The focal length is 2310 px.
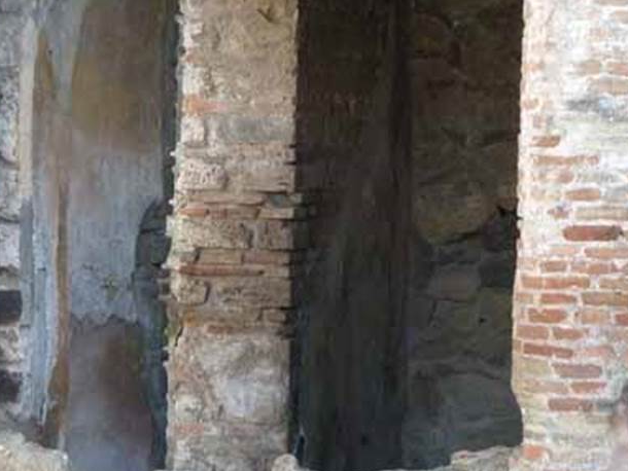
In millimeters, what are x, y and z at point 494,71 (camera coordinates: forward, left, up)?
(10715, -838, 762)

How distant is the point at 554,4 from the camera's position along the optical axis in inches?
270

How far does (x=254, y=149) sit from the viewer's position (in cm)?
936

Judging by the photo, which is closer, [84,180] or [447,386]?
[84,180]

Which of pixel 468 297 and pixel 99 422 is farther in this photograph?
pixel 468 297

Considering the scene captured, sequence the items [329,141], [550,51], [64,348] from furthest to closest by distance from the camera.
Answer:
[329,141], [64,348], [550,51]

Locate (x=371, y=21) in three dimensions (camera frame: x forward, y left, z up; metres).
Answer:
(10.16, -0.25, 0.94)

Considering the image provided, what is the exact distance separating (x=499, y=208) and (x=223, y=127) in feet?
6.05

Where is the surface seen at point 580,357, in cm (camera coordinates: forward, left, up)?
(684, -79, -36)

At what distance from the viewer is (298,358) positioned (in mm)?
9456

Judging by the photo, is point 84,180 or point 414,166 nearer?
point 84,180

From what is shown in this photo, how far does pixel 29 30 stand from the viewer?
25.2 feet

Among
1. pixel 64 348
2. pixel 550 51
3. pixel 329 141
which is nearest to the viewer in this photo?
pixel 550 51

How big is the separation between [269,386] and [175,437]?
433mm

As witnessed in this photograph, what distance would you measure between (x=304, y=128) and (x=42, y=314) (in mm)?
1872

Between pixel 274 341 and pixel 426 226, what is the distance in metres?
1.67

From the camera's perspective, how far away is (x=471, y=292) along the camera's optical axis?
10812 millimetres

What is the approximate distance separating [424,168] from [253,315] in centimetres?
173

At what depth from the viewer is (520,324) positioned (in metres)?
6.94

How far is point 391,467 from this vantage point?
417 inches

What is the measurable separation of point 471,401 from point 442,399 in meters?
0.14

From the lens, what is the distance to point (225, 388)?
30.9 ft

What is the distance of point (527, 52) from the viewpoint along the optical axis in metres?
6.99
